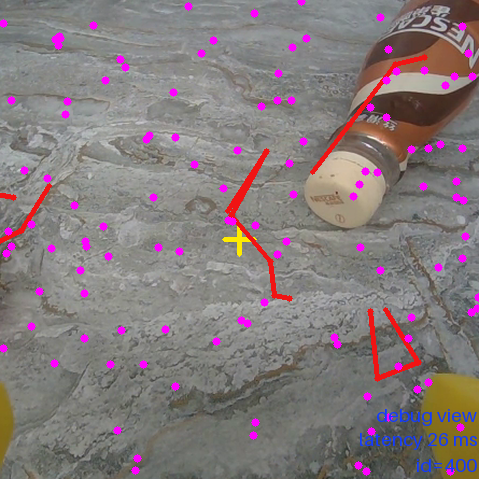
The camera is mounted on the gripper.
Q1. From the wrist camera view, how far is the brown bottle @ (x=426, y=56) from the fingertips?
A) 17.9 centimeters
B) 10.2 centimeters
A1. A) 17.9 centimeters

